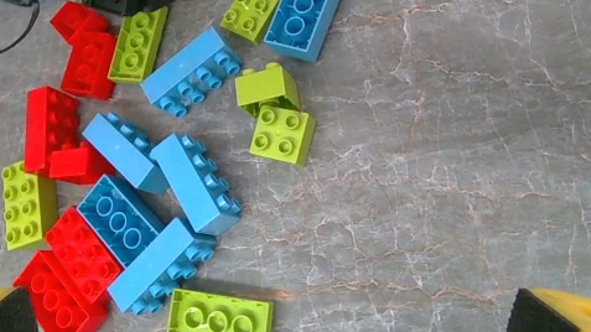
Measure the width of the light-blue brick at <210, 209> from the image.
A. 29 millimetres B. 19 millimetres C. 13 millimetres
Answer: A
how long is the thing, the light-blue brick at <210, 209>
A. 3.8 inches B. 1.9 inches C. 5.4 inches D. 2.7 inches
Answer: D
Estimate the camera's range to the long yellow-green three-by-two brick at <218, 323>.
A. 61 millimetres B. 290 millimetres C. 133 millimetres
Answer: B
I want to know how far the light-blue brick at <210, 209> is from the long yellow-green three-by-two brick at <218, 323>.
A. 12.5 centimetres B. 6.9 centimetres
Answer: B
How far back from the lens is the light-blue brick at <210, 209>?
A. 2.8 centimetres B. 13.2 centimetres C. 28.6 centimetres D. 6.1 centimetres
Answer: C
